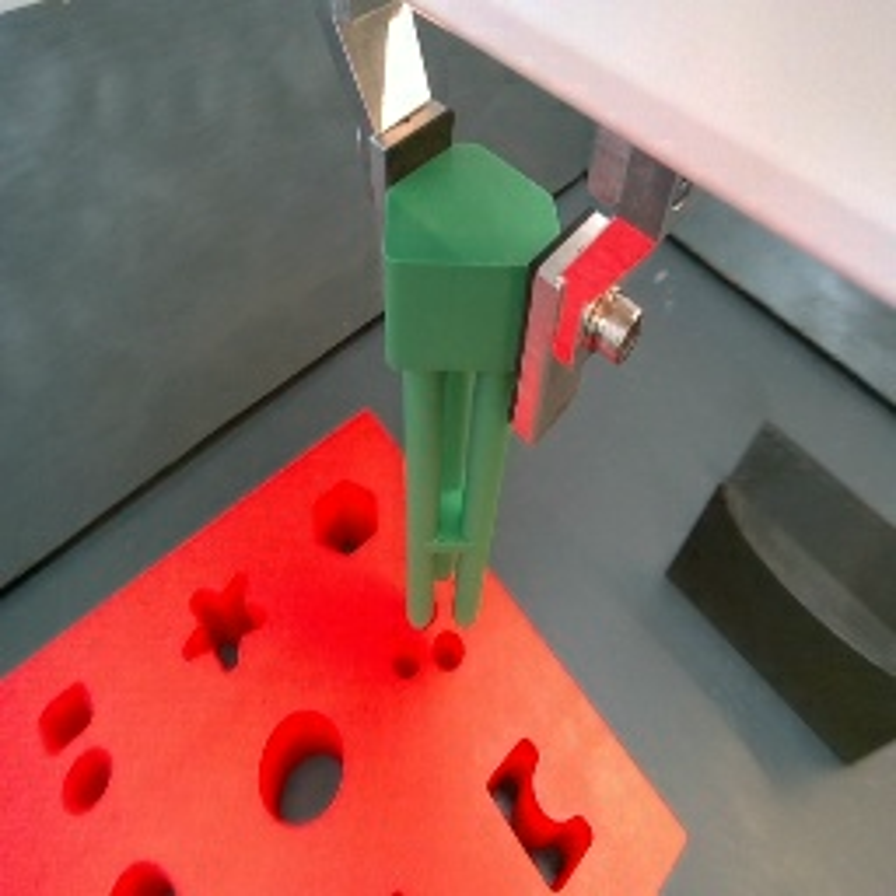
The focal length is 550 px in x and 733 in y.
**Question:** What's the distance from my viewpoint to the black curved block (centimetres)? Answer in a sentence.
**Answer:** It's about 34.6 cm away.

